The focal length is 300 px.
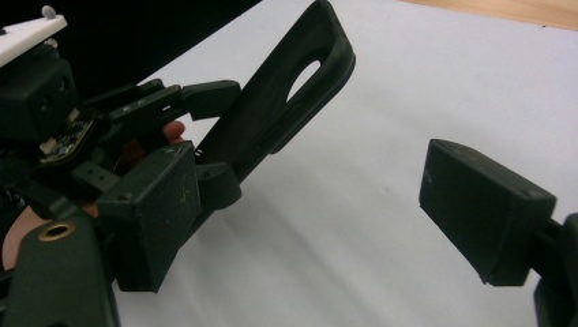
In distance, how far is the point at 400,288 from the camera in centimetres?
19.3

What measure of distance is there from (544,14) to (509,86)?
15.6cm

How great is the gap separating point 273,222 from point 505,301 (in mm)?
163

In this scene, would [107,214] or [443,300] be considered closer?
[107,214]

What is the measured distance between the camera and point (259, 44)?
0.43 m

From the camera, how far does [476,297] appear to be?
178 mm

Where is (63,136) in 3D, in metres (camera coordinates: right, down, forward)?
(-0.124, -0.014, 0.162)

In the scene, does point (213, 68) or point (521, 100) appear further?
point (213, 68)

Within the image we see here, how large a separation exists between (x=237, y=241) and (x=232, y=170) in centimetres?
12.4

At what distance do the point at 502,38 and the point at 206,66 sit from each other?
1.209 feet

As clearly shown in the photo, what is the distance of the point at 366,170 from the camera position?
0.25m

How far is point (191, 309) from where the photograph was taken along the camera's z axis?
0.22m

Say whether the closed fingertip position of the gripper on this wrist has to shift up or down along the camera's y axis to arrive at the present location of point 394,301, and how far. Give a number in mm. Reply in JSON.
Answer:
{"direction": "down", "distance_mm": 83}

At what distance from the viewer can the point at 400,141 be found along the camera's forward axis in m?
0.26

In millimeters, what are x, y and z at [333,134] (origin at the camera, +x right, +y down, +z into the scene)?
(44, -28, 290)

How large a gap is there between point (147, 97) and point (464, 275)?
23.5 cm

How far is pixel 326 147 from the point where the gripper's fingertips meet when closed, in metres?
0.17

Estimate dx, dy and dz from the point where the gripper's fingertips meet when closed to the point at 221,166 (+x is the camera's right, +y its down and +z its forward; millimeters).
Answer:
(-40, -5, 27)

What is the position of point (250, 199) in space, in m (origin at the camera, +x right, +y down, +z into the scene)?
(-0.035, 0.033, 0.270)

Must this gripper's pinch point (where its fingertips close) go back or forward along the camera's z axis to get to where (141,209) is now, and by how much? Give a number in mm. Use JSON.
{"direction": "back", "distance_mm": 44}

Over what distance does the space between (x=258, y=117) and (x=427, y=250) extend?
0.475 ft

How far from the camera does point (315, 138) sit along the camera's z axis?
29.3 centimetres

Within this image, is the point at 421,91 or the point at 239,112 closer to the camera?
the point at 239,112

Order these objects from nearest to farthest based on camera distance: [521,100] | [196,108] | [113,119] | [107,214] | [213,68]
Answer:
[107,214] < [113,119] < [196,108] < [521,100] < [213,68]

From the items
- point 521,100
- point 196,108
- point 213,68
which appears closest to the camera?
point 196,108

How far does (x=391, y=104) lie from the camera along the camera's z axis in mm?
292

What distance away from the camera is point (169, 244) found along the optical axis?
3.18 inches
